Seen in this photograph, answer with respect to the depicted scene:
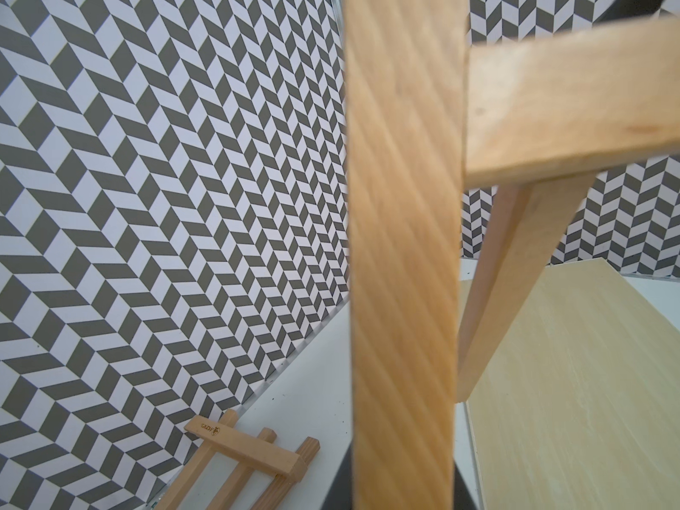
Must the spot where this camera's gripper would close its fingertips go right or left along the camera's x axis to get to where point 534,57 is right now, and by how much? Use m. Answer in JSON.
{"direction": "right", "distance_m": 0.019}

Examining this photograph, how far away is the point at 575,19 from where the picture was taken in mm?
374

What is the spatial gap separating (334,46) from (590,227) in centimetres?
58.9

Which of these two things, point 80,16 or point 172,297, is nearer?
point 80,16

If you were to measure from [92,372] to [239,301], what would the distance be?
0.590ft

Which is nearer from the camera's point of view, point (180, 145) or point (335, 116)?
point (180, 145)

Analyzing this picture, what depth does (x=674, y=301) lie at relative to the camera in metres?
0.348

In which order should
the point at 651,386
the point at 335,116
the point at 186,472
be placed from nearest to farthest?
the point at 651,386
the point at 186,472
the point at 335,116

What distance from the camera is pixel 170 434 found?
1.387ft

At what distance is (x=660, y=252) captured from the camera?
17.22 inches

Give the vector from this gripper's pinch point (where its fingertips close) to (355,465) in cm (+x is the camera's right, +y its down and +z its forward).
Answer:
(-1.0, -2.1, -4.5)

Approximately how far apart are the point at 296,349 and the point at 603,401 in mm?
474

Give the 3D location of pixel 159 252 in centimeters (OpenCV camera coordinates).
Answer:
(-22.6, -0.1, 39.7)

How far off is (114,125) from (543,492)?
0.570 meters

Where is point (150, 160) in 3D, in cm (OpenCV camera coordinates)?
(-22.3, -10.4, 38.0)

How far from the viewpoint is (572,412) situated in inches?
11.31

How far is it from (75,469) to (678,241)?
35.98 inches

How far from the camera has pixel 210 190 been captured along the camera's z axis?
1.425 ft

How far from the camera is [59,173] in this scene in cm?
32.7

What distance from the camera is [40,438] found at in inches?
13.19

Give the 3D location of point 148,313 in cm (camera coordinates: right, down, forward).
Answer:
(-23.9, 7.1, 39.6)

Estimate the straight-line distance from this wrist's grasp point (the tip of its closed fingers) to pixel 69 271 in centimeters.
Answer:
38.7

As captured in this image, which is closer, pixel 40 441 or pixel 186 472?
pixel 40 441

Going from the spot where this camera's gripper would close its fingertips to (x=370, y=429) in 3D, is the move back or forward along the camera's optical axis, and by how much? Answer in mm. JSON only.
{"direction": "back", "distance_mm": 45}

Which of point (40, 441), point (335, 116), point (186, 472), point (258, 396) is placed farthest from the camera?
point (335, 116)

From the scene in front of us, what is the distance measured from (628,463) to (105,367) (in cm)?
57.4

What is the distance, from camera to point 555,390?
0.311 m
